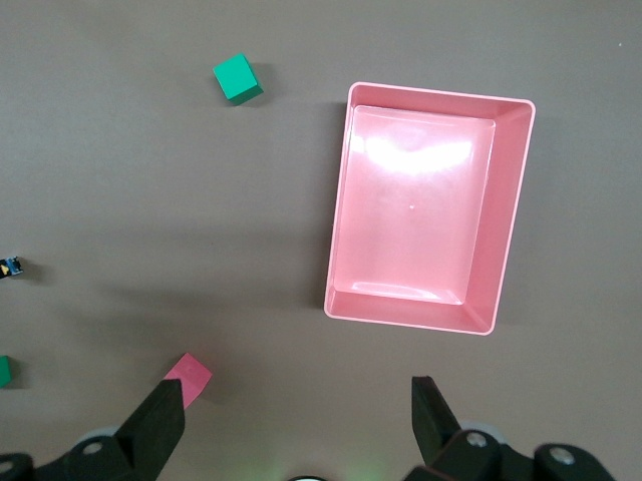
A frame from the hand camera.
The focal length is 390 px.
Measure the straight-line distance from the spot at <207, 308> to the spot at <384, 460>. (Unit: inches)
16.6 in
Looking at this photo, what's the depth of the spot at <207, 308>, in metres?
0.662 m
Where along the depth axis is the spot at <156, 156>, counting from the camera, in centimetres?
62.2 cm
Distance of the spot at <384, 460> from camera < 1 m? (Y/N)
Y
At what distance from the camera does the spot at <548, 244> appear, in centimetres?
61.6 cm
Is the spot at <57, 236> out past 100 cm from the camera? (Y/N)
N
